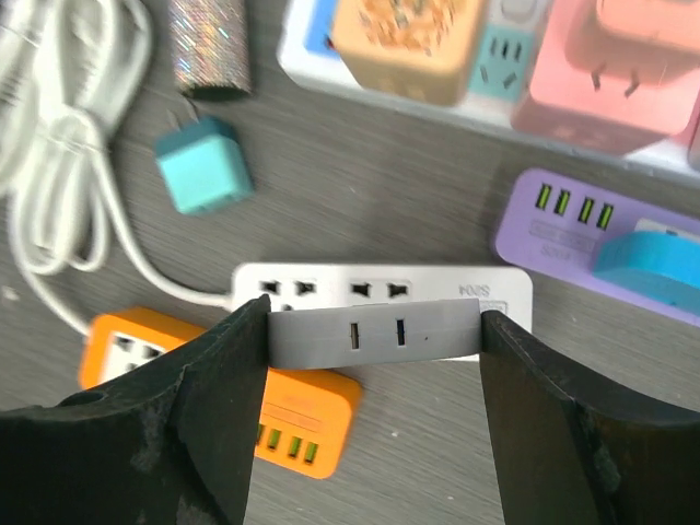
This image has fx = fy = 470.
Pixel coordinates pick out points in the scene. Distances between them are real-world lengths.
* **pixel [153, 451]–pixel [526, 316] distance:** 0.195 m
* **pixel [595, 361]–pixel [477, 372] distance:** 0.066 m
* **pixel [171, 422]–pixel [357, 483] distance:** 0.232 m
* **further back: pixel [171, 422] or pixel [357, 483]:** Pixel [357, 483]
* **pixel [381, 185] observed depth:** 0.274 m
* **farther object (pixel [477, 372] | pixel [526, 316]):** Pixel [477, 372]
